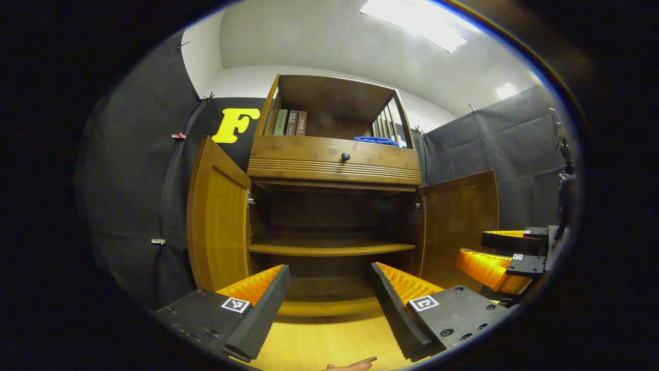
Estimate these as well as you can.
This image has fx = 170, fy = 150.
The camera sees the wooden shoe cabinet seen at 334,165 at a depth of 0.49 metres.
Taking the point at 461,211 as the reference, the point at 386,186 is farther away by 0.19 metres.
The distance of the wooden shoe cabinet seen at 334,165 from the point at 210,212 is about 0.37 metres.
From the point at 386,186 to the point at 303,232 it is 0.47 metres.
Comparing the point at 361,147 and the point at 207,144, the smaller distance from the camera belongs to the point at 207,144.
Of the two, the point at 210,212 and the point at 372,97, the farther is the point at 372,97.
Looking through the camera, the point at 303,232 is about 0.76 metres away.
